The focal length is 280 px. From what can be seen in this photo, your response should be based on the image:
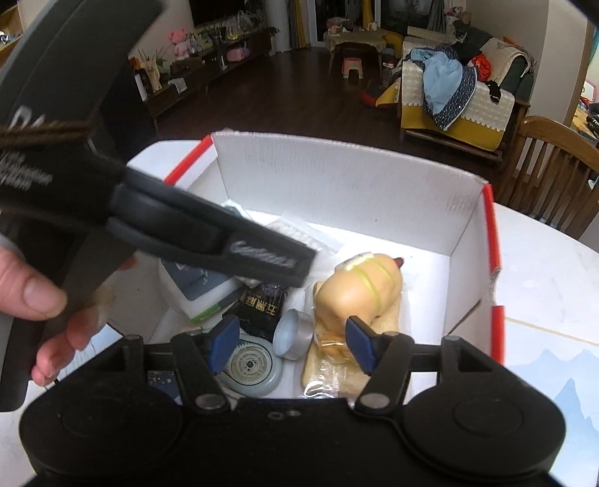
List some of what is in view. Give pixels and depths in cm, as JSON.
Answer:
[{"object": "grey disc", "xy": [251, 367], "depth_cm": 21.2}, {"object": "small silver tin", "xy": [294, 335], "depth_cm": 21.3}]

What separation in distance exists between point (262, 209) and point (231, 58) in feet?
11.413

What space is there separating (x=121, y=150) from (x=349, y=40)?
8.040ft

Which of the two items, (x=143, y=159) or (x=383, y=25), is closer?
(x=143, y=159)

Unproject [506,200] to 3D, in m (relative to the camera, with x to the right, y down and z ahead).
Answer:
(0.732, -0.193, 0.742)

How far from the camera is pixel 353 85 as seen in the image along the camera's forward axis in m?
2.356

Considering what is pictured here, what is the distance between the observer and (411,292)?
0.259 meters

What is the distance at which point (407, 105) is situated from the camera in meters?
1.371

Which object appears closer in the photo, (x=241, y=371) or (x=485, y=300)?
(x=485, y=300)

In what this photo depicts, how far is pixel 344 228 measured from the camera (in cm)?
30.8

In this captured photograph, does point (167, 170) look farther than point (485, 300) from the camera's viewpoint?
Yes

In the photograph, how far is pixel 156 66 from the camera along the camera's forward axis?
1862 mm

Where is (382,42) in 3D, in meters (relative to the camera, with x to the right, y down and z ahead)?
(0.947, -2.289, 2.218)

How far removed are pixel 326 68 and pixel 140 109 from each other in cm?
215.1

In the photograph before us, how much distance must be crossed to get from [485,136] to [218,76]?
2.740 meters

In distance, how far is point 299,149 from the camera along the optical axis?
250mm

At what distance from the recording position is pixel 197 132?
198.1cm

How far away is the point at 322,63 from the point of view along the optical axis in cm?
291.3
